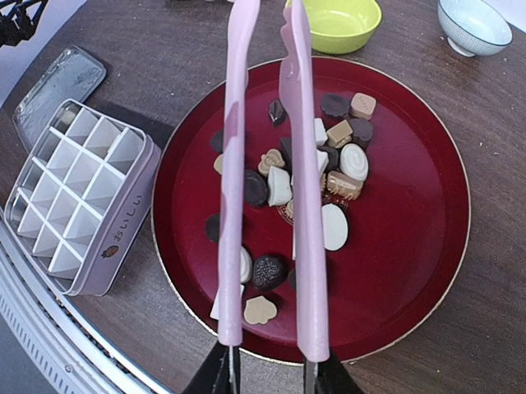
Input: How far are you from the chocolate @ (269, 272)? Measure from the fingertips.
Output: around 13.4 cm
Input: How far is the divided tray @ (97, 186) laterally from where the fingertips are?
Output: 17.5 cm to the left
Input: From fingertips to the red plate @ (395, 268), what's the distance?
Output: around 17.8 cm
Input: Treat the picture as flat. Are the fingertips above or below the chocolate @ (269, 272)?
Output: below
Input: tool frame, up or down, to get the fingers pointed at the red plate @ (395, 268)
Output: down
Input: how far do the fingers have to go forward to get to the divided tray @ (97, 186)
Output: around 16.7 cm
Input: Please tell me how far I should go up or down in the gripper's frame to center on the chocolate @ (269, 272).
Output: 6.3 cm down
